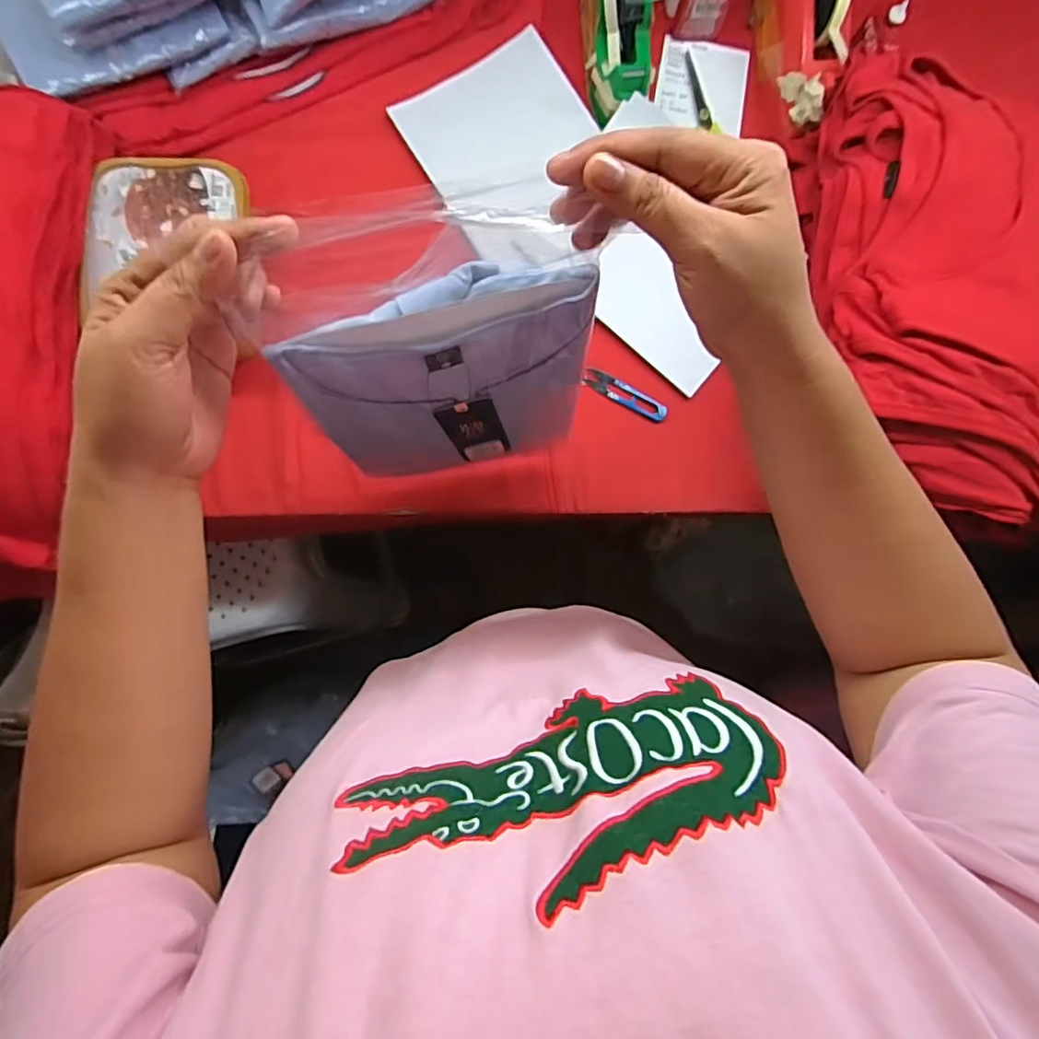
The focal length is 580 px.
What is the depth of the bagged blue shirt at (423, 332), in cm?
44.2
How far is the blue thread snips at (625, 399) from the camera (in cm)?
67.5
